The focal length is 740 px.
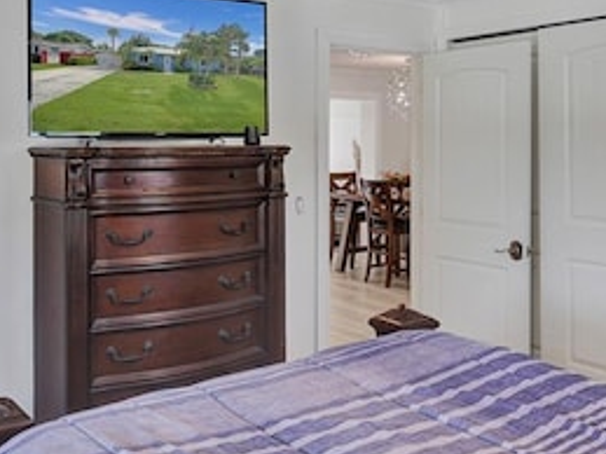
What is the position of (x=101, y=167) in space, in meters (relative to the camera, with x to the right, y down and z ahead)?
(-0.71, -0.21, 2.59)

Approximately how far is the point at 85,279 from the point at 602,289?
7.92 ft

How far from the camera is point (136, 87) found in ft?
10.4

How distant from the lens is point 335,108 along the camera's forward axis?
10330 mm

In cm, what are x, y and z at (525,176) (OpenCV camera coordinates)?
(113, -27, 379)

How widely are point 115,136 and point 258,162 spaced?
2.17ft

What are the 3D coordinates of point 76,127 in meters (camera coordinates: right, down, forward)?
(-0.94, -0.42, 3.03)

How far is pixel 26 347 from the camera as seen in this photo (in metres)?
3.03

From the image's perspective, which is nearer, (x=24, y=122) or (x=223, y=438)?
(x=223, y=438)

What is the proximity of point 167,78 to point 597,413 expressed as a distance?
2.27 metres

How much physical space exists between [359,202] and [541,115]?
168 inches

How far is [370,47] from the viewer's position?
4.07m

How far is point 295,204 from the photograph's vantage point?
3.79 meters

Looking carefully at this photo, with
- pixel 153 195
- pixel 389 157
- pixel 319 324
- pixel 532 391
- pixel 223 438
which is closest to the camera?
pixel 223 438

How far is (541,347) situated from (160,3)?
100 inches

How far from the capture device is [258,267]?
300cm

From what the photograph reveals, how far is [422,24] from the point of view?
13.9 ft

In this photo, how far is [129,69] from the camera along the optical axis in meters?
3.14

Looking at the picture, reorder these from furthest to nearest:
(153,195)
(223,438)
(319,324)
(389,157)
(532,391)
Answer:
(389,157) > (319,324) > (153,195) > (532,391) > (223,438)

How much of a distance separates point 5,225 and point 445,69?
248 cm

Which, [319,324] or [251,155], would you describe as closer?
[251,155]

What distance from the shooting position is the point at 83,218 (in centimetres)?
257

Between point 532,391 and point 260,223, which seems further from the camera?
point 260,223
